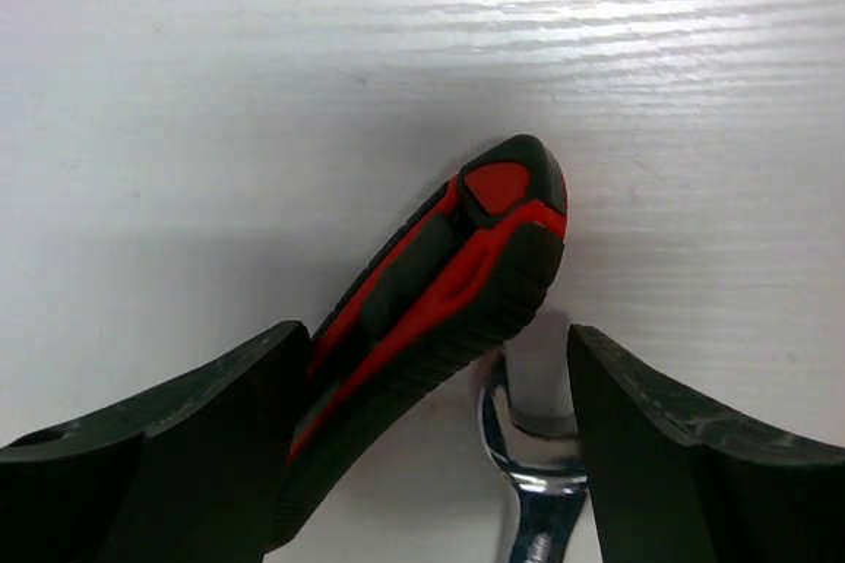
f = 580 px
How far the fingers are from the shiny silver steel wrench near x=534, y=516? about 63 mm
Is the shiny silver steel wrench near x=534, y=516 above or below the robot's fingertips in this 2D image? below
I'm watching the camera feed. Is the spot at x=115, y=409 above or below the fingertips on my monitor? below
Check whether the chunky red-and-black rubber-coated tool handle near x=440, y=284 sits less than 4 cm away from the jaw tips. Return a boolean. true
